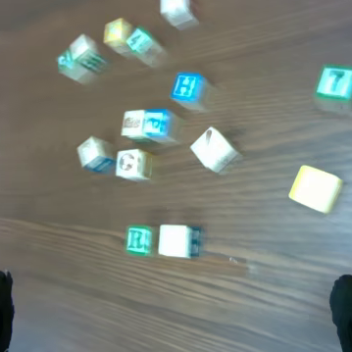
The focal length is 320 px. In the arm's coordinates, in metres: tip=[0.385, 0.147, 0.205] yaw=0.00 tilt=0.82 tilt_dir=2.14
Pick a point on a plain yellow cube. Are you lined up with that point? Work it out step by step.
Plain yellow cube: at (316, 187)
Where the gripper would land if lowered straight down: (304, 266)
Error right in the picture ≈ 0.019 m
Error up in the picture ≈ 0.061 m
Picture right, in the arm's axes = (cos(yaw), sin(yaw)) = (cos(0.00), sin(0.00)) = (1.000, 0.000)
Picture up, in the arm's axes = (-sin(yaw), cos(yaw)) = (0.000, 1.000)
Move = error right × picture right + error up × picture up = 0.019 × (1.000, 0.000) + 0.061 × (0.000, 1.000) = (0.019, 0.061) m
Target = tip + move = (0.385, 0.147) + (0.019, 0.061) = (0.404, 0.208) m
Distance to move = √(0.019² + 0.061²) = 0.064 m
Lined up (within 0.02 m)? 0.064 ≥ 0.02, so no
